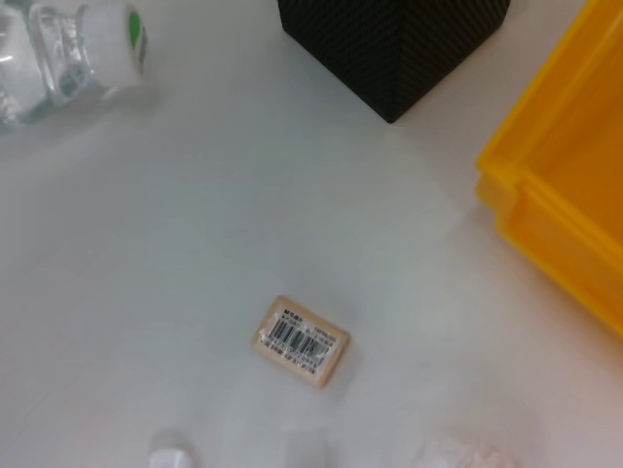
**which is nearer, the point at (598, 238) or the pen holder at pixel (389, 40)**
the point at (598, 238)

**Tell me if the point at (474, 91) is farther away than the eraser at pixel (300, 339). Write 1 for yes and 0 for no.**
1

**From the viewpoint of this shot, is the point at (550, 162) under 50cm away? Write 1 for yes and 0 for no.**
1

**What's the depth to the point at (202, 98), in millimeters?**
267mm

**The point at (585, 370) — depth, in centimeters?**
22.0cm

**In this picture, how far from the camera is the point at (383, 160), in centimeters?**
25.1cm

